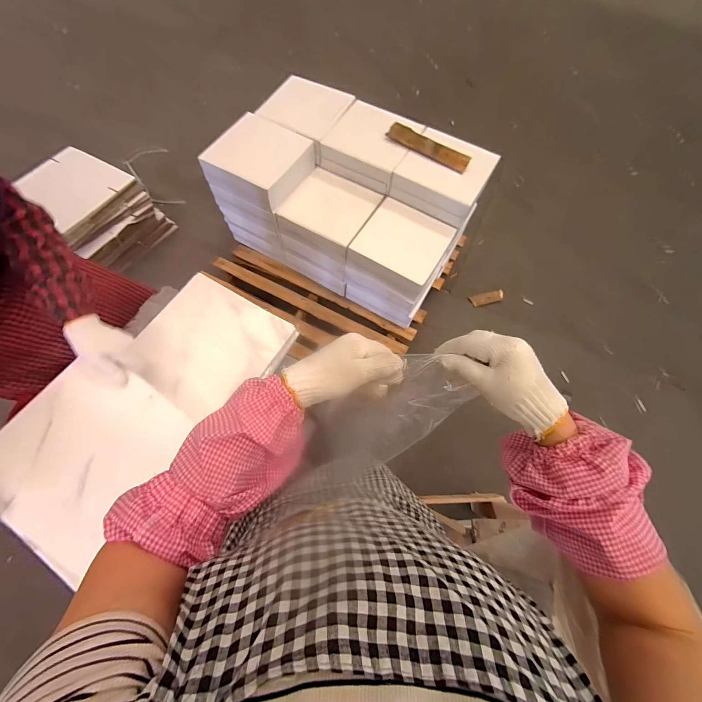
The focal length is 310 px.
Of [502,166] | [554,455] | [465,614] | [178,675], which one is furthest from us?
[502,166]

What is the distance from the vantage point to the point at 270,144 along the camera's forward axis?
1.199 m

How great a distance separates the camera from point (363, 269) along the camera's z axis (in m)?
1.230

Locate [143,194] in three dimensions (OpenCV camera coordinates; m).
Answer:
(-0.990, -0.747, 1.470)

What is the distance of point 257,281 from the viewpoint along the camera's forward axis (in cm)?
148.0

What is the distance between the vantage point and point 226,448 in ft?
1.024

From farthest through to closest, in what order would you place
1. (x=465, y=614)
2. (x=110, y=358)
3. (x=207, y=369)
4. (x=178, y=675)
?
(x=207, y=369)
(x=110, y=358)
(x=465, y=614)
(x=178, y=675)

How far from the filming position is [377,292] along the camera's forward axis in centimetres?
129.3

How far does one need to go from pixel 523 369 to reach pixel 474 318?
56.33 inches

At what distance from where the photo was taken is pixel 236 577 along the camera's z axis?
0.721 feet

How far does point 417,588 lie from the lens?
0.656 feet

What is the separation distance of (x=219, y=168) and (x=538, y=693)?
4.699 ft

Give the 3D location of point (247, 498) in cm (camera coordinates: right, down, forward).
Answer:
(-10.9, 15.6, 32.5)

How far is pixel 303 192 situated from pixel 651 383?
1.843 m

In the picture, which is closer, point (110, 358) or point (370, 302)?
point (110, 358)

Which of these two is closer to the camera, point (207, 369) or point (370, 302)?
point (207, 369)

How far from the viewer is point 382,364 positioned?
343mm

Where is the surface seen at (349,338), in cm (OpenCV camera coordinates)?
(-0.2, -1.5, 35.4)

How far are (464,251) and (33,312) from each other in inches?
70.78

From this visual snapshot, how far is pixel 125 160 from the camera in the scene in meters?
1.945

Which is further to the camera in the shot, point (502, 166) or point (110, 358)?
point (502, 166)

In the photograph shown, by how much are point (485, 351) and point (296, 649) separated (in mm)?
291

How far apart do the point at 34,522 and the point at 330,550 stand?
24.69 inches
